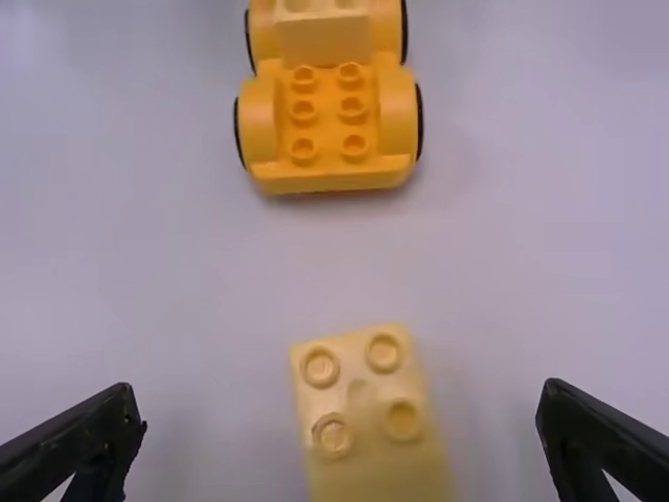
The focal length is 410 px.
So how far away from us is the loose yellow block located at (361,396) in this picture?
Roughly 0.099 m.
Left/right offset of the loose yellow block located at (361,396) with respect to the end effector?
About 0.005 m to the right, I think.
